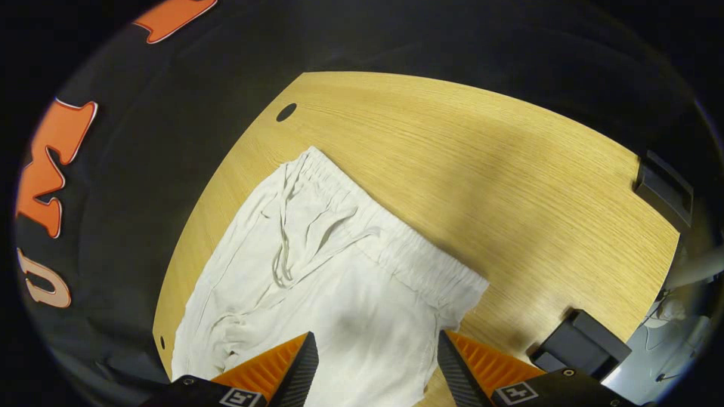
nearest pick (pixel (512,73), pixel (208,111)) - pixel (208,111)
farther from viewpoint pixel (263,66) vs pixel (394,331) - pixel (263,66)
pixel (364,290) distance from lens - 19.2 centimetres
pixel (551,343) distance to camera - 10.6 centimetres
real distance pixel (263,66) to pixel (551,343) - 65.7 centimetres
pixel (512,73) → pixel (394,331) length - 81.3 centimetres
